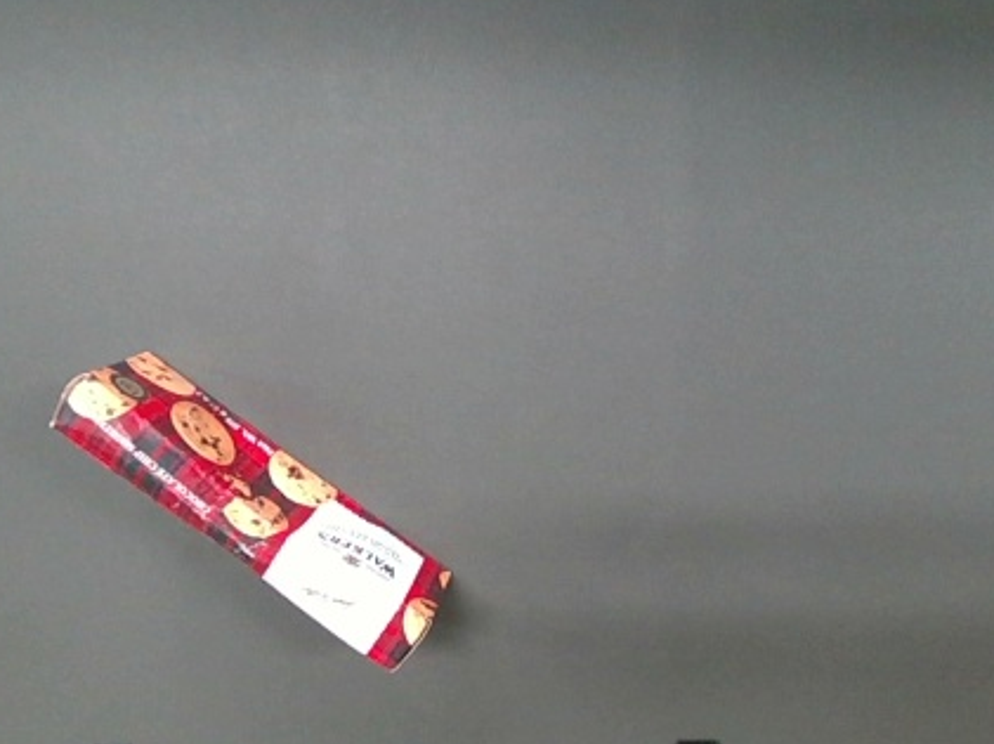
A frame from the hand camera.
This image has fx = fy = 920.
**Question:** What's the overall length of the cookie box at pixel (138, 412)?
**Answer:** 23.5 cm

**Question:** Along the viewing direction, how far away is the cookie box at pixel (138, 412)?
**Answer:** 48.8 cm

